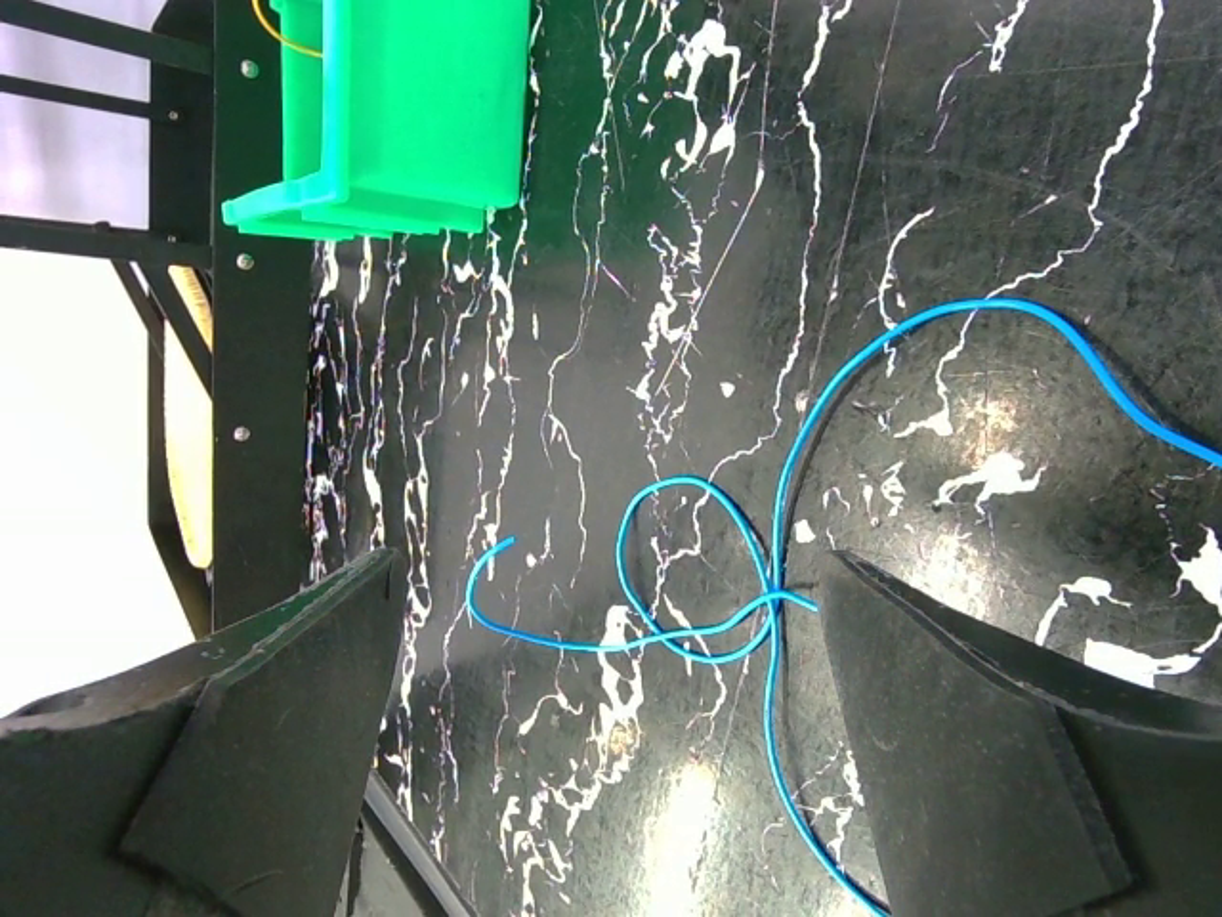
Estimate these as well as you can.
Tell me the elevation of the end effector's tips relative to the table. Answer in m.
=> 0.079 m
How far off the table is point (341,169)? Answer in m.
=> 0.078 m
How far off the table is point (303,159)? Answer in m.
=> 0.037 m
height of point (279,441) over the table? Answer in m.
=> 0.036 m
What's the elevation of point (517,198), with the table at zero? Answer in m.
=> 0.000 m
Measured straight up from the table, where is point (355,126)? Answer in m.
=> 0.073 m
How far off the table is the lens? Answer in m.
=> 0.174 m
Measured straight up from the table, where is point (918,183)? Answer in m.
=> 0.000 m
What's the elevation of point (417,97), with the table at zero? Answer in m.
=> 0.049 m
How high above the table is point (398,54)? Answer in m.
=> 0.057 m
